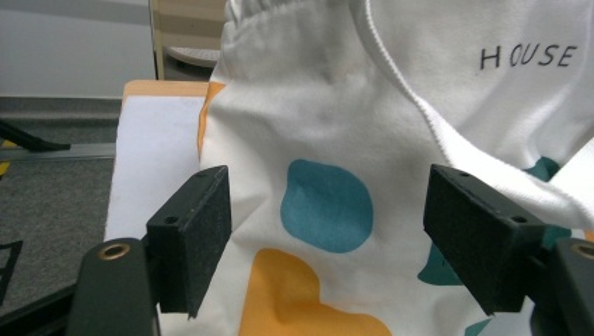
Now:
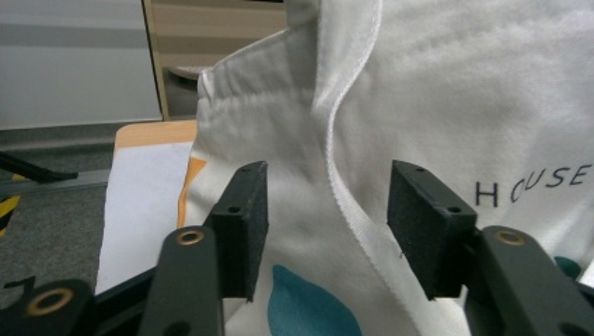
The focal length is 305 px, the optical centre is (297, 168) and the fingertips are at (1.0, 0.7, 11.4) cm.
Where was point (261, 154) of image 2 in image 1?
[284, 66]
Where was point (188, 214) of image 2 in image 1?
[208, 128]
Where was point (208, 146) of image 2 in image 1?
[229, 68]
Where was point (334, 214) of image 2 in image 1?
[353, 102]
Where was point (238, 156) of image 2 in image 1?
[260, 73]
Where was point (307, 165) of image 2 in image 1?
[328, 67]
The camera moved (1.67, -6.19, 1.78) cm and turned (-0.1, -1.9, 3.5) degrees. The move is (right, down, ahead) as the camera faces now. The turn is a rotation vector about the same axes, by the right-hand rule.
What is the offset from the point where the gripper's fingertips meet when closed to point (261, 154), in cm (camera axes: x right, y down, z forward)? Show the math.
Match in image 1: (284, 66)
Lens distortion: small
Without the rotation = (284, 66) rotated by (0.1, 1.9, -3.5) degrees = (288, 66)
Disparity in y = 66 - 154 = -88 px
Pixels from centre = 66 - 168 = -102 px
Depth = (focal length * move down - pixels from centre * move ahead) / disparity = (305 * (-6.19) - (-102) * 1.78) / (-88) = (-1887.95 - (-181.56)) / (-88) = -1706.39 / (-88) = 19.4 cm
Right of the camera = (x - centre x) * depth / focal length = (261 - 297) * 19.4 / 305 = -2.3 cm
Down from the camera = (y - centre y) * depth / focal length = (154 - 168) * 19.4 / 305 = -0.9 cm
Offset = (right, down, depth) - fingertips = (-2.3, -0.9, 19.4) - (1.0, 0.7, 11.4) = (-3.3, -1.6, 8.0) cm
If I closed now, would that point be between the fingertips? no
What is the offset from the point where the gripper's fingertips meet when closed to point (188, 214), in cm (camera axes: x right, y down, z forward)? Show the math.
Match in image 1: (208, 128)
Lens distortion: small
Without the rotation = (208, 128) rotated by (0.1, 1.9, -3.5) degrees = (217, 133)
Disparity in y = 133 - 214 = -81 px
Pixels from centre = 133 - 168 = -35 px
Depth = (focal length * move down - pixels from centre * move ahead) / disparity = (305 * (-6.19) - (-35) * 1.78) / (-81) = (-1887.95 - (-62.3)) / (-81) = -1825.65 / (-81) = 22.5 cm
Right of the camera = (x - centre x) * depth / focal length = (188 - 297) * 22.5 / 305 = -8.0 cm
Down from the camera = (y - centre y) * depth / focal length = (214 - 168) * 22.5 / 305 = 3.4 cm
Offset = (right, down, depth) - fingertips = (-8.0, 3.4, 22.5) - (1.0, 0.7, 11.4) = (-9.0, 2.7, 11.1) cm
If I closed now, would that point be between the fingertips? no
